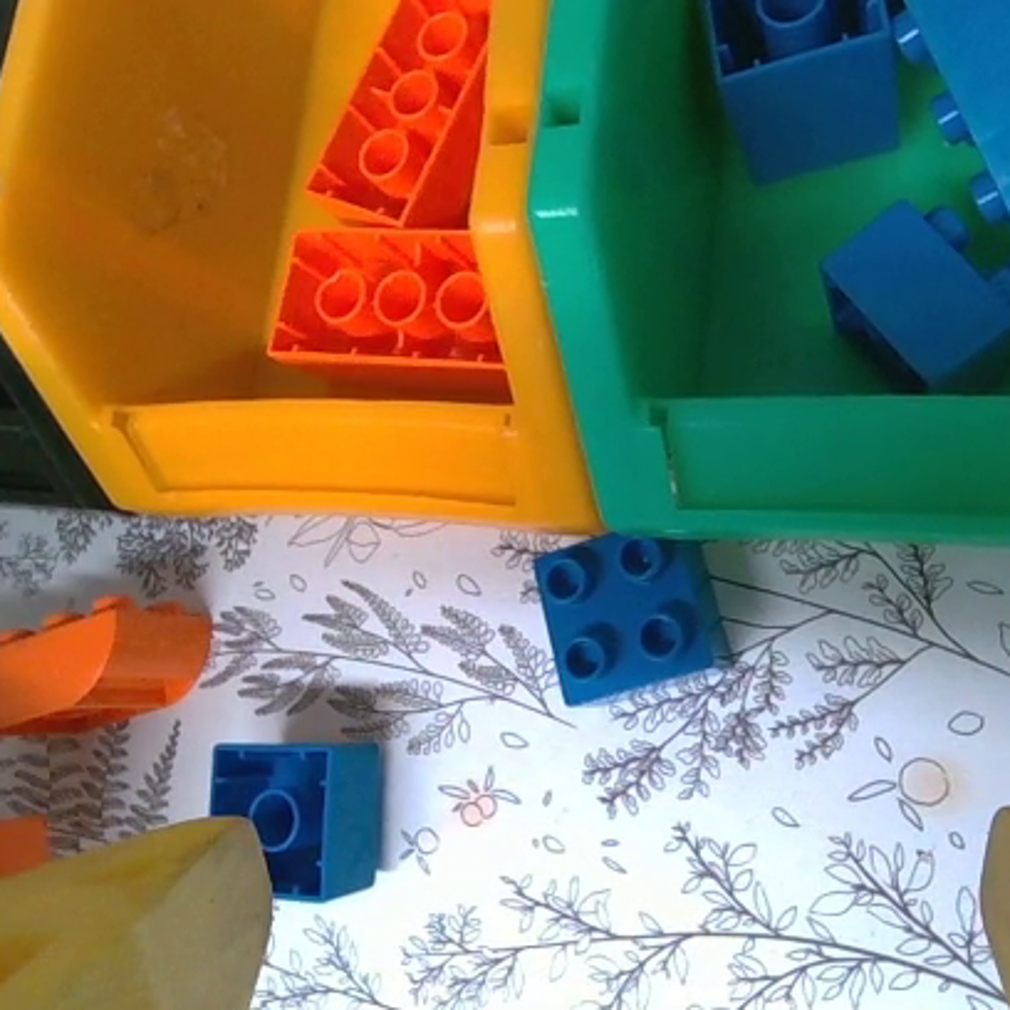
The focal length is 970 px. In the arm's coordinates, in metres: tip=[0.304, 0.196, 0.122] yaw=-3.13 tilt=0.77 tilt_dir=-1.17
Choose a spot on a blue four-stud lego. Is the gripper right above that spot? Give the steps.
Blue four-stud lego: pixel (630, 620)
Where the gripper would land: (809, 796)
Error right in the image ≈ -0.030 m
Error up in the image ≈ 0.034 m
Image right, in the arm's axes = (cos(yaw), sin(yaw)) = (cos(-3.13), sin(-3.13)) = (-1.000, -0.012)
Image up, in the arm's axes = (-sin(yaw), cos(yaw)) = (0.012, -1.000)
Move = error right × image right + error up × image up = -0.030 × (-1.000, -0.012) + 0.034 × (0.012, -1.000) = (0.030, -0.034) m
New position = tip + move = (0.304, 0.196) + (0.030, -0.034) = (0.334, 0.162) m
Length of the move = √(0.030² + (-0.034)²) = 0.045 m
Lined up (within 0.02 m)? 0.045 ≥ 0.02, so no
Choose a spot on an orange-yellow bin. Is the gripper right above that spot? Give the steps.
Orange-yellow bin: pixel (184, 219)
Where the gripper would land: (809, 796)
Error right in the image ≈ -0.130 m
Error up in the image ≈ 0.133 m
Image right, in the arm's axes = (cos(yaw), sin(yaw)) = (cos(-3.13), sin(-3.13)) = (-1.000, -0.012)
Image up, in the arm's axes = (-sin(yaw), cos(yaw)) = (0.012, -1.000)
Move = error right × image right + error up × image up = -0.130 × (-1.000, -0.012) + 0.133 × (0.012, -1.000) = (0.132, -0.131) m
New position = tip + move = (0.304, 0.196) + (0.132, -0.131) = (0.436, 0.065) m
Length of the move = √(0.132² + (-0.131)²) = 0.186 m
Lined up (within 0.02 m)? 0.186 ≥ 0.02, so no
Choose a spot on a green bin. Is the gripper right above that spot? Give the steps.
Green bin: pixel (929, 427)
Where the gripper would land: (809, 796)
Error right in the image ≈ 0.031 m
Error up in the image ≈ 0.059 m
Image right, in the arm's axes = (cos(yaw), sin(yaw)) = (cos(-3.13), sin(-3.13)) = (-1.000, -0.012)
Image up, in the arm's axes = (-sin(yaw), cos(yaw)) = (0.012, -1.000)
Move = error right × image right + error up × image up = 0.031 × (-1.000, -0.012) + 0.059 × (0.012, -1.000) = (-0.030, -0.059) m
New position = tip + move = (0.304, 0.196) + (-0.030, -0.059) = (0.274, 0.137) m
Length of the move = √((-0.030)² + (-0.059)²) = 0.066 m
Lined up (within 0.02 m)? 0.066 ≥ 0.02, so no
